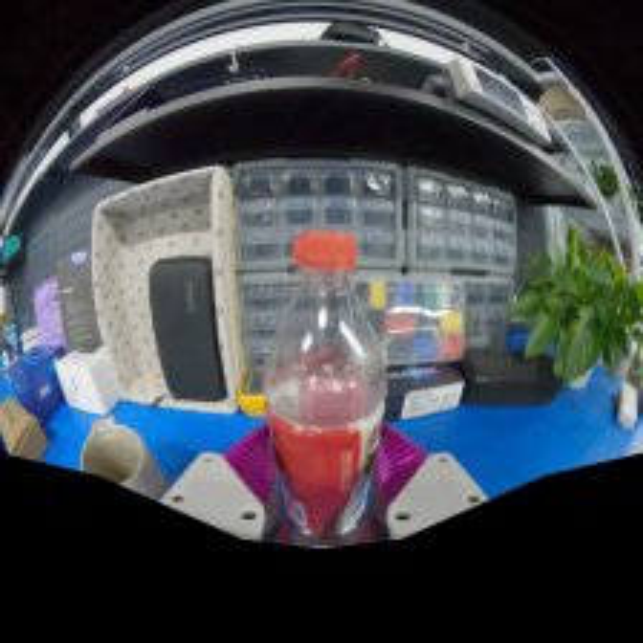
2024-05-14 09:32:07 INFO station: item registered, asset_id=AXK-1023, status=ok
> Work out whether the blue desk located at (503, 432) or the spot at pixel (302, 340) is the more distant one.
blue desk located at (503, 432)
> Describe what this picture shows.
A clear plastic bottle with a red cap and red label is between the gripper's purple fingers, in front of a blue work surface with a mug, boxes, a plant and clear storage drawers under a dark shelf.
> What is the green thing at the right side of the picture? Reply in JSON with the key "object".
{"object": "plant"}
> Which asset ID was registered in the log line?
AXK-1023
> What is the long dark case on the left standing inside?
A light-coloured bin with small dots
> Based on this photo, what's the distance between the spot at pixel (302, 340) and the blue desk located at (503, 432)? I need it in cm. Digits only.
35.0
